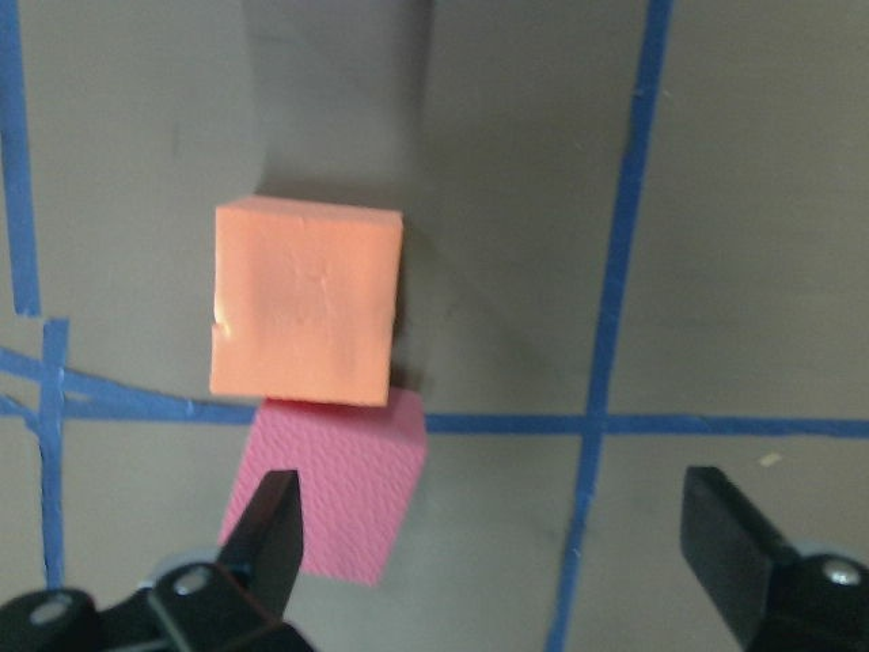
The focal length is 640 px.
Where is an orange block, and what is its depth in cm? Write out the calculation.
Position in the image: (306, 279)
Edge pixels: (215, 292), (394, 308)
Apparent size = √((394 − 215)² + (308 − 292)²) = 180 px
True size ≈ 5.7 cm
Distance = focal length × true size / apparent size = 640 × 5.7 / 180 = 20.3 cm
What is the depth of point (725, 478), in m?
0.132
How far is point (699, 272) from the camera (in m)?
0.272
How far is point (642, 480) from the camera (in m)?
0.297
